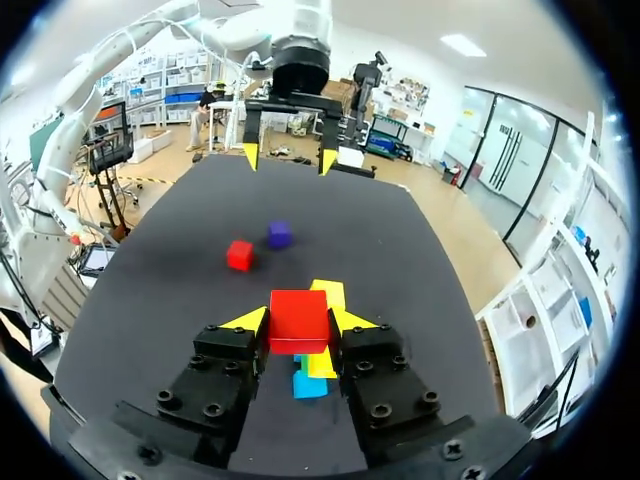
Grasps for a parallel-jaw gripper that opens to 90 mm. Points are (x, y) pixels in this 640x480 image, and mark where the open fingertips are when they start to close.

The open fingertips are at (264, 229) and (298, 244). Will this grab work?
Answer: Yes

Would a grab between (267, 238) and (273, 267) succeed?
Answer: No

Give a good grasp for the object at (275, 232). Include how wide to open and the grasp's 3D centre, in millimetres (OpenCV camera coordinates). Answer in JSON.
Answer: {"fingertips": [[263, 239], [293, 237]], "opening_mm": 53, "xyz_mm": [-47, 10, 361]}

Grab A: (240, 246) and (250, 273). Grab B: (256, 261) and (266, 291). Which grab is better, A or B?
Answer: A

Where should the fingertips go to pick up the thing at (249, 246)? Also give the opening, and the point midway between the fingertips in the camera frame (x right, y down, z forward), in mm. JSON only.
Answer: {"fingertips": [[225, 255], [257, 263]], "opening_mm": 53, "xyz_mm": [-98, 41, 309]}

